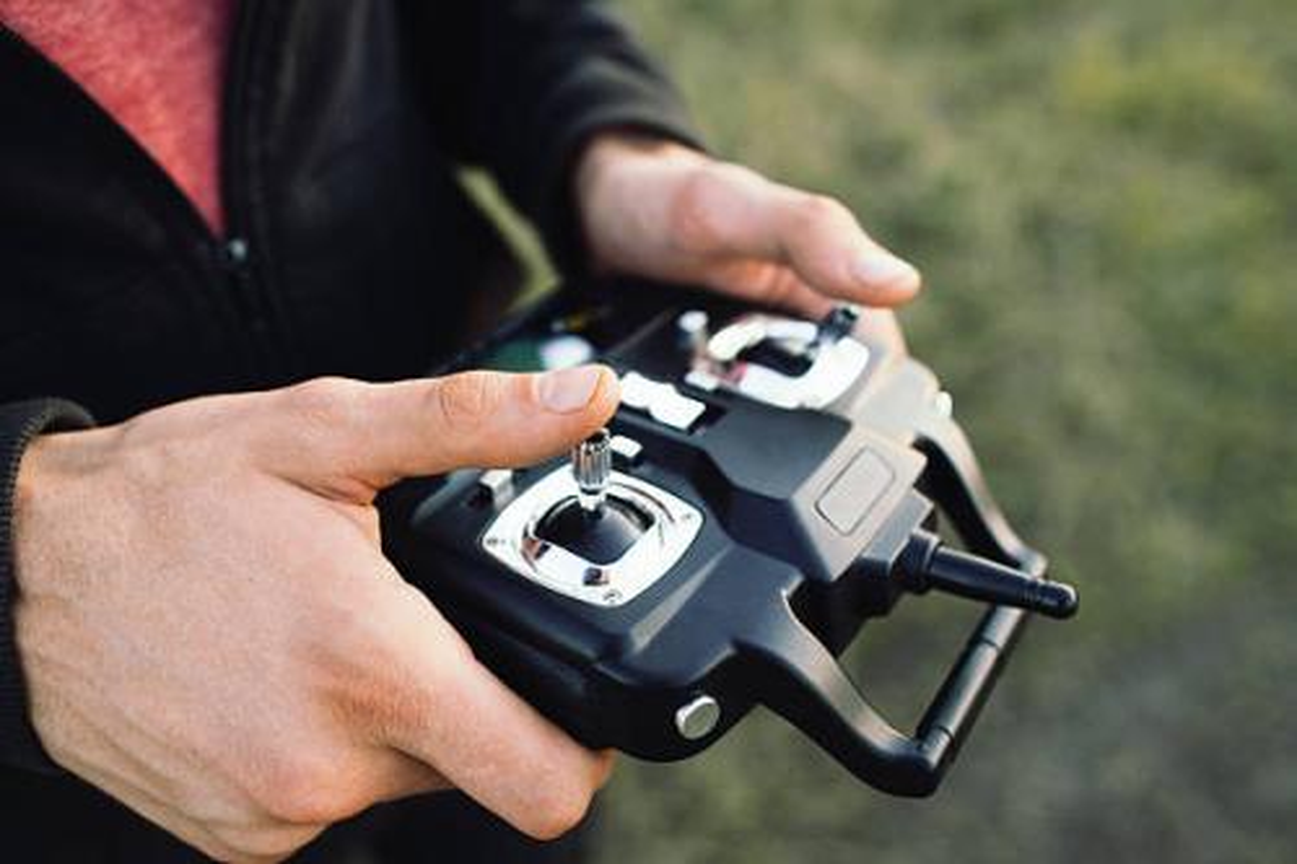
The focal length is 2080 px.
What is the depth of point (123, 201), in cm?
48.9
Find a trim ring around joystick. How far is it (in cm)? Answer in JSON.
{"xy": [582, 572], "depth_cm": 44.0}
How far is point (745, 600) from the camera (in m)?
0.44
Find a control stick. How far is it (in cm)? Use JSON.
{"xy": [595, 509], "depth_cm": 45.3}
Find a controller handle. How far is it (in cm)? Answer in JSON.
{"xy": [963, 686], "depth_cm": 46.0}
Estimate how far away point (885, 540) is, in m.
0.46
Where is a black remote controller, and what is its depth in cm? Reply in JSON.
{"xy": [722, 533], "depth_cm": 45.0}
